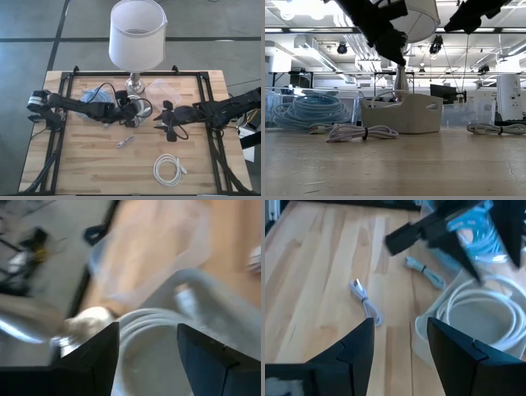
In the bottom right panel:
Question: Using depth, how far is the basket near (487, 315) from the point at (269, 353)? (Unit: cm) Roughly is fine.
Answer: 41cm

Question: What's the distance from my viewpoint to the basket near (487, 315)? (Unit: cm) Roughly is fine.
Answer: 37cm or so.

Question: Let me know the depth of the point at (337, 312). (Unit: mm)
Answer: I'd say 337mm.

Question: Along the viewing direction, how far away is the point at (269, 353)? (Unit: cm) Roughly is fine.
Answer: About 28cm from the camera.

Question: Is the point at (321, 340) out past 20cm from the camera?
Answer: yes

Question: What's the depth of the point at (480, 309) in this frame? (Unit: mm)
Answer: That's 372mm.

